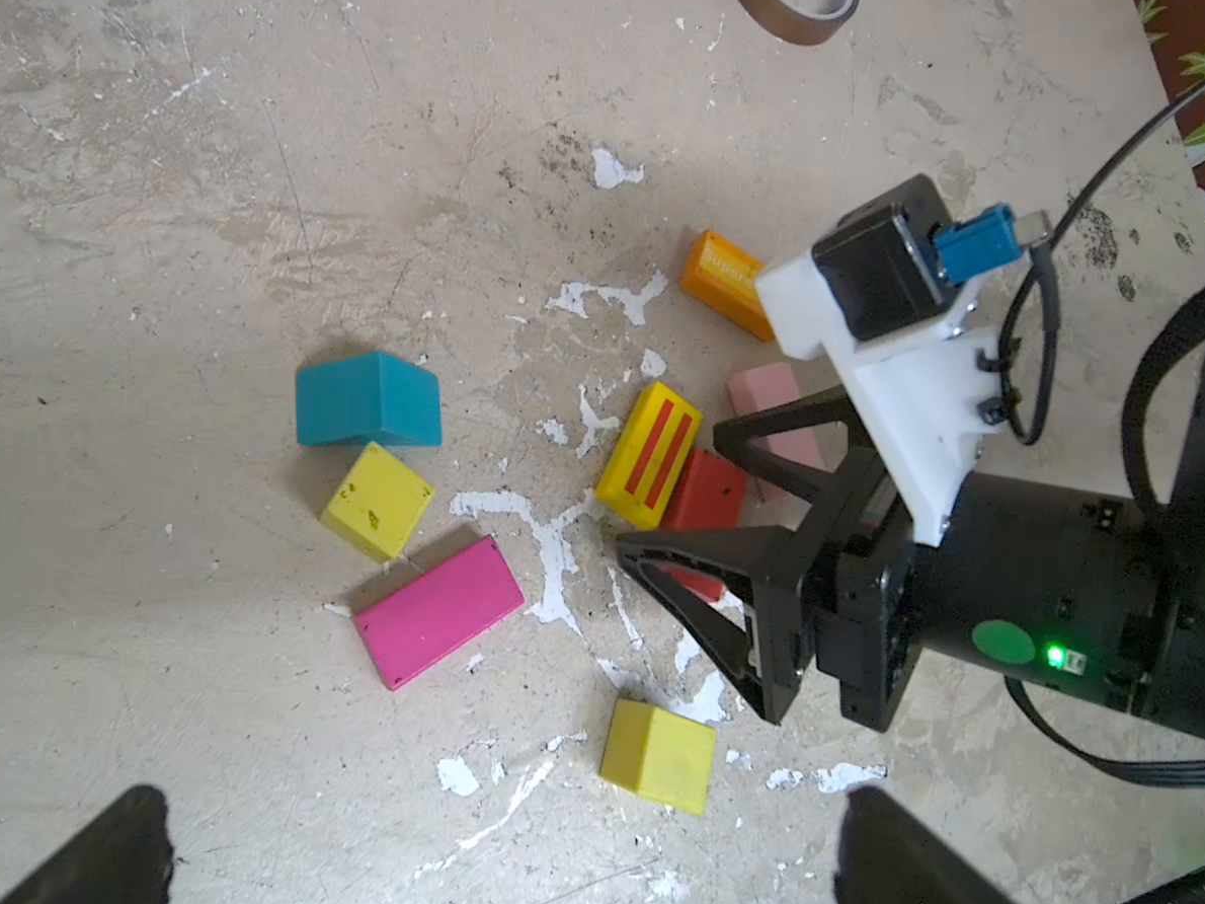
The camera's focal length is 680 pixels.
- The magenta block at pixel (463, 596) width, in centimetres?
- 2.9 centimetres
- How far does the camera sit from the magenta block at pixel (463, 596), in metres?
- 0.261 metres
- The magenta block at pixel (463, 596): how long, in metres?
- 0.060 metres
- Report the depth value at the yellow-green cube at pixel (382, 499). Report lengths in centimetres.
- 24.4 centimetres
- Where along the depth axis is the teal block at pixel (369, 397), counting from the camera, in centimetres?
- 25.5 centimetres
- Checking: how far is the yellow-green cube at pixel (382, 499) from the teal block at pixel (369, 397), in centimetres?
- 3.7 centimetres
